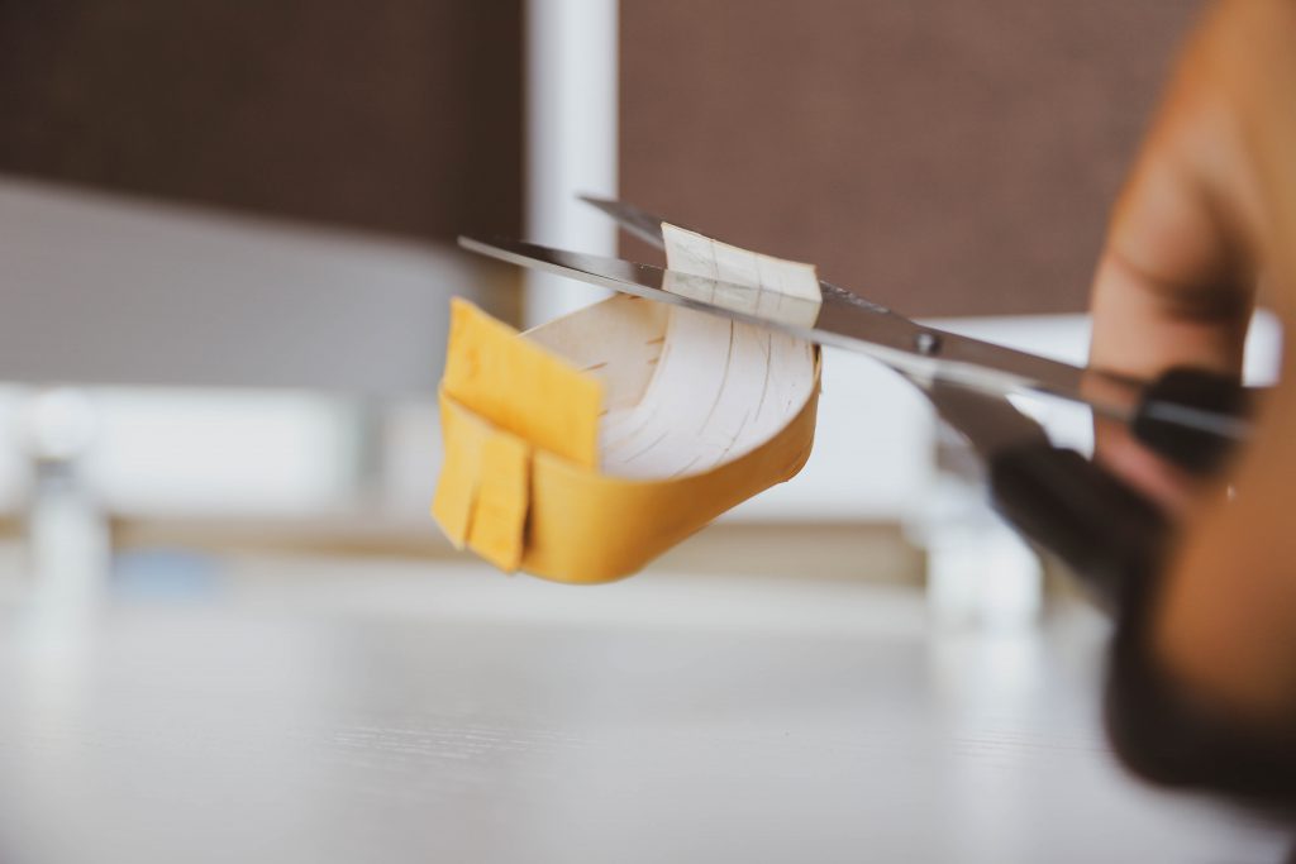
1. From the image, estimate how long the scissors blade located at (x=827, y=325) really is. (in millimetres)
119 mm
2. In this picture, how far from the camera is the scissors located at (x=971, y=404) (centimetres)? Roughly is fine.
30 cm
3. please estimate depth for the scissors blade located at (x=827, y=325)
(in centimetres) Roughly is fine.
29 cm
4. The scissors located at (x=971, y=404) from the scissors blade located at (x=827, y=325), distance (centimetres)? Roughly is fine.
3 cm
